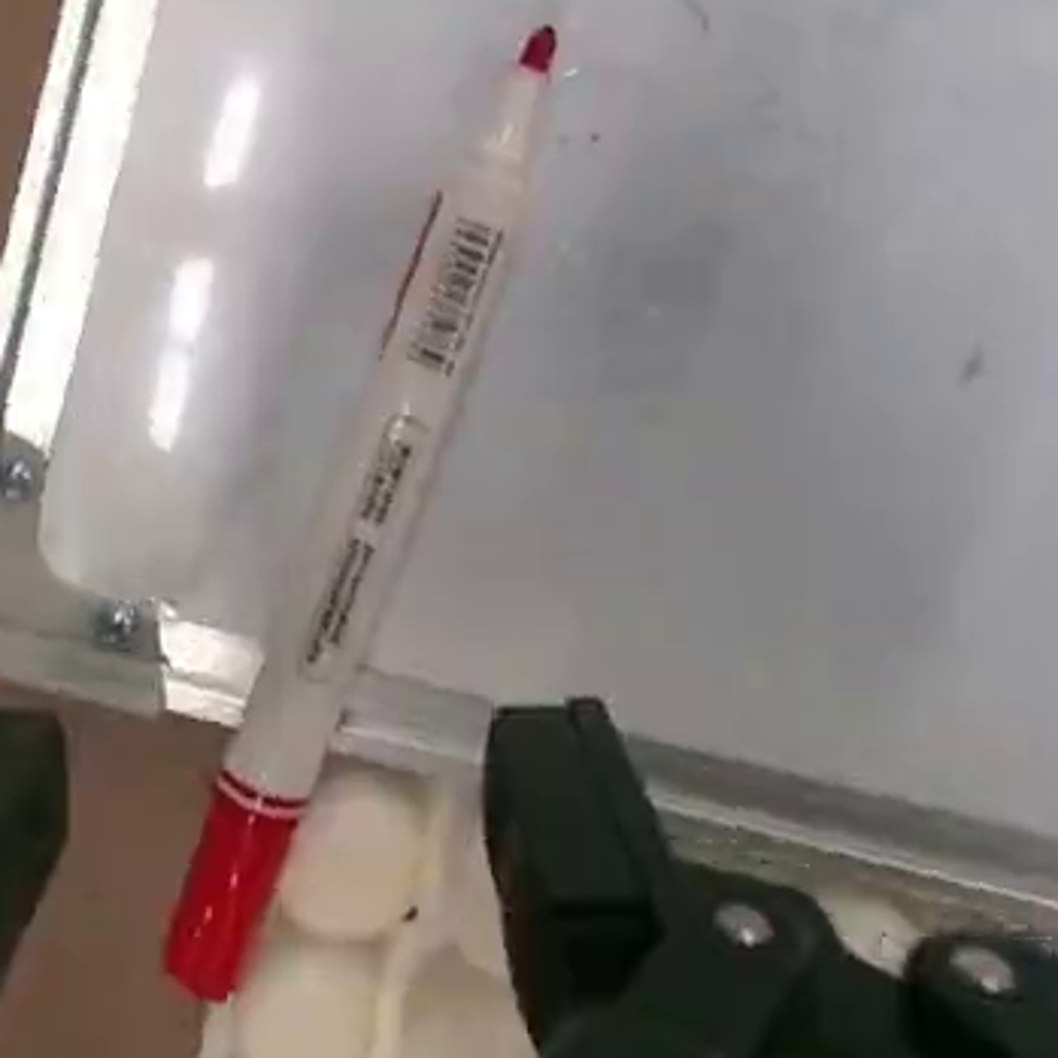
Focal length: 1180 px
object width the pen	0.015 meters.
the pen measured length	0.168 meters.
